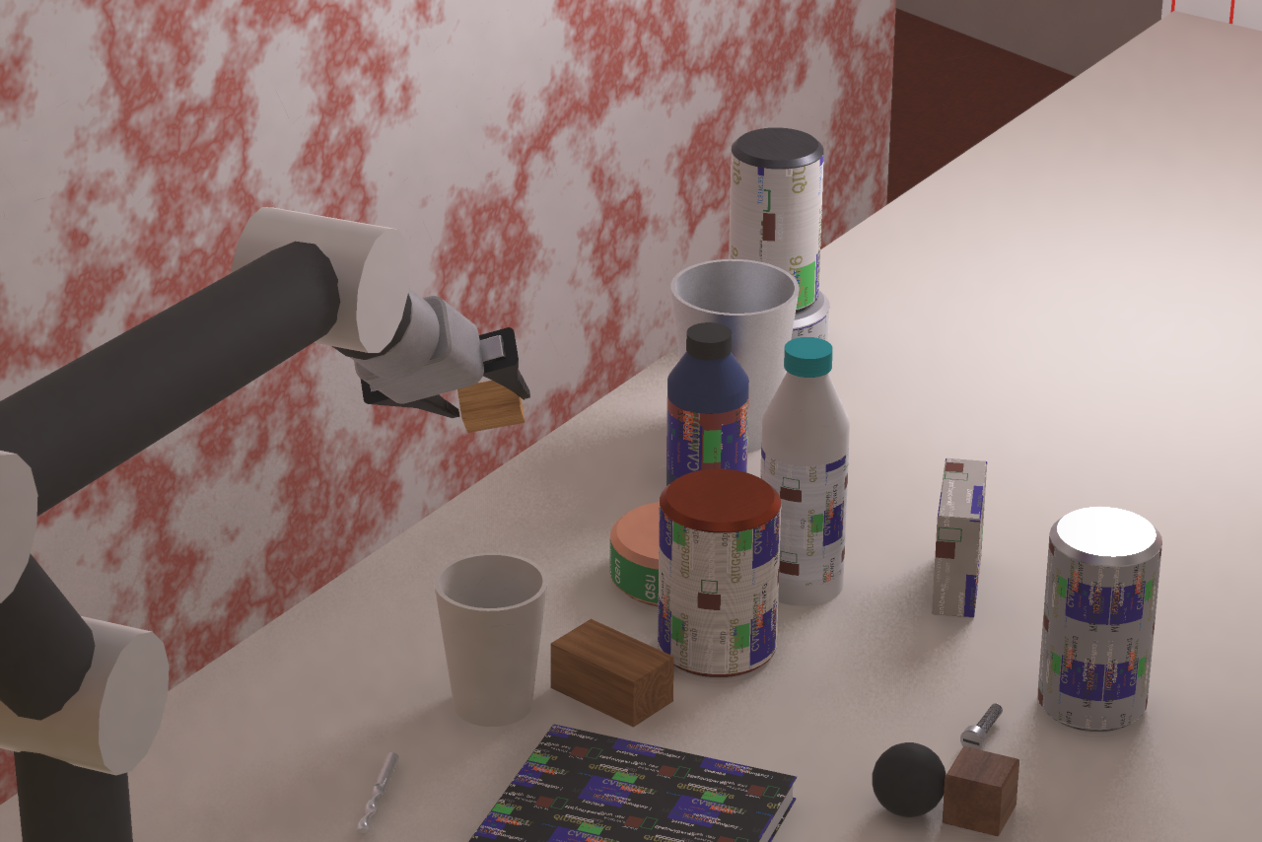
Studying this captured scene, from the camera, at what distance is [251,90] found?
2448 mm

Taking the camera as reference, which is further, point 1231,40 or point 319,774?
point 1231,40

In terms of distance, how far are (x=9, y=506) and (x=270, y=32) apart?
98.2 cm

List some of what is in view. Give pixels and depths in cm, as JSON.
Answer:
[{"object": "bottle", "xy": [707, 405], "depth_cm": 222.3}, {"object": "can", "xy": [1098, 618], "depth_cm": 197.6}]

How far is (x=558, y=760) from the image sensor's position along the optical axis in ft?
6.427

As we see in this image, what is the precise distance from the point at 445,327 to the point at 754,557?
232mm

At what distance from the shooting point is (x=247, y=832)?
1.921 metres

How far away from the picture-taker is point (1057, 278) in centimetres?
256.5

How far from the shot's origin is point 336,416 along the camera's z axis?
2.652m

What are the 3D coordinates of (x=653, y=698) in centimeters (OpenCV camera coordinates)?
(1.3, 16.7, 202.6)

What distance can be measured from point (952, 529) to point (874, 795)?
216 mm

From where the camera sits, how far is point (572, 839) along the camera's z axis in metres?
1.890

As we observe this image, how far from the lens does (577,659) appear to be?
203.0 cm

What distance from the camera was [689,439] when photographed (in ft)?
7.342

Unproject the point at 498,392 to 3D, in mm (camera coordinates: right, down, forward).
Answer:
(-85, -18, 2169)

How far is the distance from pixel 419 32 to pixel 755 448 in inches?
19.43

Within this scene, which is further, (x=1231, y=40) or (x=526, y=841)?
(x=1231, y=40)

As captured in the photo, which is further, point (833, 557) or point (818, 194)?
point (818, 194)
